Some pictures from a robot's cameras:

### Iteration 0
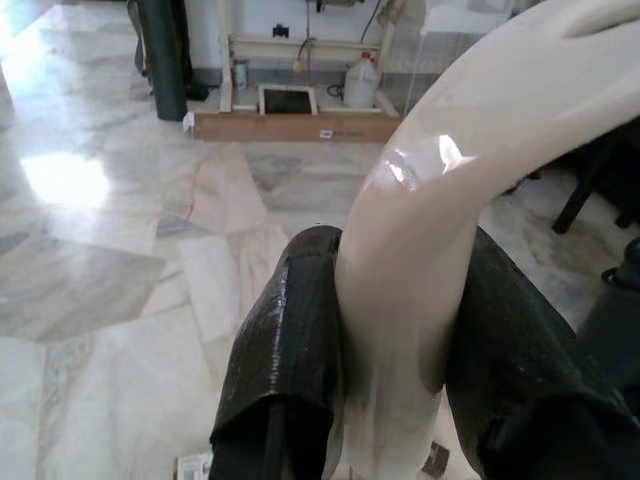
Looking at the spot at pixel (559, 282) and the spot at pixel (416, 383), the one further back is the spot at pixel (559, 282).
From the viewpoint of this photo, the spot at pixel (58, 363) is 0.846 metres away.

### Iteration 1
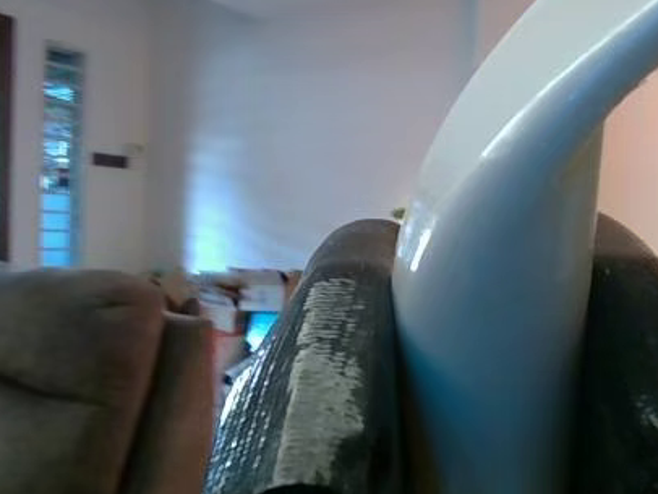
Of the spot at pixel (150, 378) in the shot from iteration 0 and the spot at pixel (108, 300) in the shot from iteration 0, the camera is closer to the spot at pixel (150, 378) in the shot from iteration 0.
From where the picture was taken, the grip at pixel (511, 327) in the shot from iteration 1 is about 0.062 metres away.
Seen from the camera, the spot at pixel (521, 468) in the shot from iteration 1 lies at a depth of 0.068 metres.
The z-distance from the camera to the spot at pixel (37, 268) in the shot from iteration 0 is 1.029 metres.
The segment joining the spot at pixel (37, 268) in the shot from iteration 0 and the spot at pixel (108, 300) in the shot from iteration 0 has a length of 0.230 metres.
